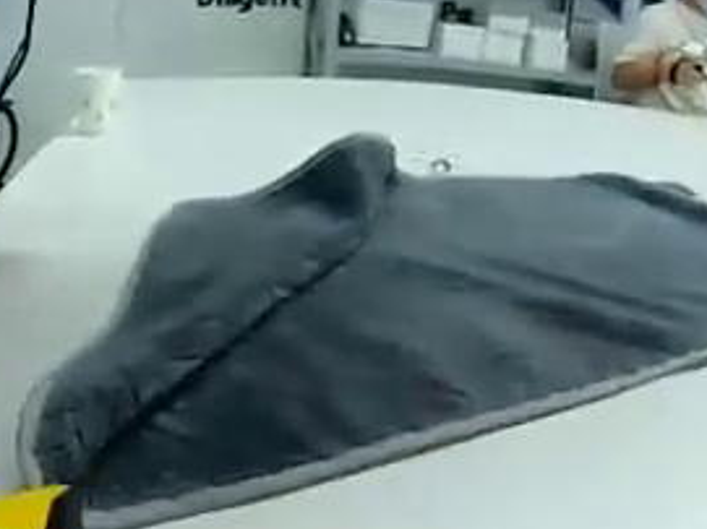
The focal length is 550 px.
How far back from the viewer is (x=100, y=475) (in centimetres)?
19.5

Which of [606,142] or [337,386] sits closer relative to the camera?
[337,386]

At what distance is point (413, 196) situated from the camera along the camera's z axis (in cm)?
48.5

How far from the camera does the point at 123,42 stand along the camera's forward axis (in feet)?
7.99

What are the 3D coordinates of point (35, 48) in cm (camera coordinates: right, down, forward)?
(-159.9, -105.4, 226.2)

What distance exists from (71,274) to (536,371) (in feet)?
0.98

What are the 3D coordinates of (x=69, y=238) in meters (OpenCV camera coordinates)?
(-0.222, -0.019, 0.390)

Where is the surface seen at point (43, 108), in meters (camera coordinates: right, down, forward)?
(-1.602, -0.784, 2.429)

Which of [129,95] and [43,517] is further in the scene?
[129,95]

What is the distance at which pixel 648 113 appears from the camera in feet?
4.34

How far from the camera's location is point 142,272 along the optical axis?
343mm

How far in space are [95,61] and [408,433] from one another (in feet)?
9.14

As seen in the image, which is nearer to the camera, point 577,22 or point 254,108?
point 254,108

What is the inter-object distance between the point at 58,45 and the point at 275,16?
3.680 ft

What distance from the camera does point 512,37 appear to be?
258.0cm

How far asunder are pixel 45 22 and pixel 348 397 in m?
2.79

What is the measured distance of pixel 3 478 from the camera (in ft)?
0.62

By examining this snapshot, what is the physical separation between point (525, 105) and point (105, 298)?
3.235 feet

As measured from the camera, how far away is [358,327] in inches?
12.02

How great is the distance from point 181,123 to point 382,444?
24.27 inches

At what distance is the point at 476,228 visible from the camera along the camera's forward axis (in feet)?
1.45

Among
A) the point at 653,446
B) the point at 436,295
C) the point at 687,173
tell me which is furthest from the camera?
the point at 687,173

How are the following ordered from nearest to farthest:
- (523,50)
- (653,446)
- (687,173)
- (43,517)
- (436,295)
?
1. (43,517)
2. (653,446)
3. (436,295)
4. (687,173)
5. (523,50)
